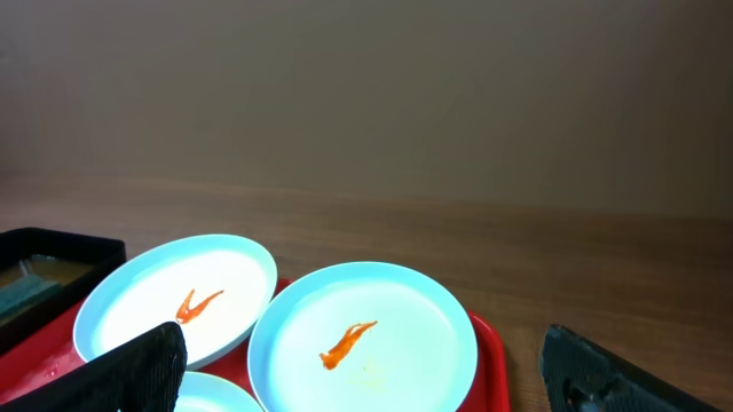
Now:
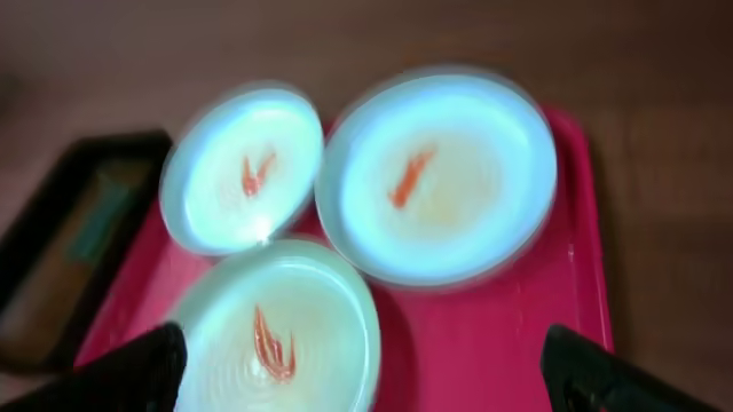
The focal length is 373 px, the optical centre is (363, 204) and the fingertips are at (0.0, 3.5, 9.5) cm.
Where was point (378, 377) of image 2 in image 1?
out of view
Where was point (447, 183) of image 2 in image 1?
[379, 354]
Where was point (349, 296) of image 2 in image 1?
out of view
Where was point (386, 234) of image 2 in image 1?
[309, 389]
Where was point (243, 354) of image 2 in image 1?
out of view
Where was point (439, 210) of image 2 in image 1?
[367, 377]
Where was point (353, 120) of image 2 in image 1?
[307, 280]
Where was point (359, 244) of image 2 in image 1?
[278, 394]
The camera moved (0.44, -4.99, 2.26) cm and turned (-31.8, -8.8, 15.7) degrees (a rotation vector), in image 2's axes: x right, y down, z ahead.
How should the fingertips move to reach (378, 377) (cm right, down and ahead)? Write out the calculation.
In image 1: out of view, so can't triangulate
Depth by eye ≈ 22.6 cm
Right of the camera = (x - centre x) × depth / focal length = (378 - 363) × 22.6 / 373 = 0.9 cm
Down from the camera = (y - centre y) × depth / focal length = (377 - 204) × 22.6 / 373 = 10.5 cm
From the fingertips = (right, down, depth) - fingertips = (0.9, 10.5, 22.6) - (0.0, 3.5, 9.5) = (0.9, 7.0, 13.1) cm
Would the fingertips close on that exact spot? no
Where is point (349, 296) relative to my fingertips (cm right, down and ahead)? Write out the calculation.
In image 1: out of view, so can't triangulate
Depth by eye ≈ 27.2 cm
Right of the camera = (x - centre x) × depth / focal length = (349 - 363) × 27.2 / 373 = -1.0 cm
Down from the camera = (y - centre y) × depth / focal length = (296 - 204) × 27.2 / 373 = 6.7 cm
From the fingertips = (right, down, depth) - fingertips = (-1.0, 6.7, 27.2) - (0.0, 3.5, 9.5) = (-1.0, 3.2, 17.7) cm
Would the fingertips close on that exact spot? no
